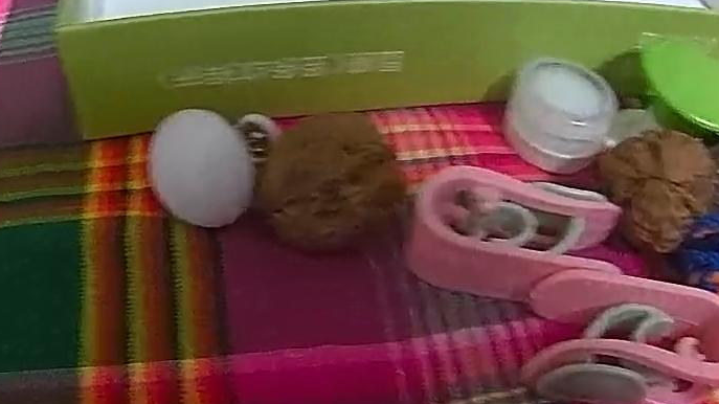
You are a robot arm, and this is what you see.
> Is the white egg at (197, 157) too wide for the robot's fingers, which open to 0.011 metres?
Yes.
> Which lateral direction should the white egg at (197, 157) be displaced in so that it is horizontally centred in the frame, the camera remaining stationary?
Right.
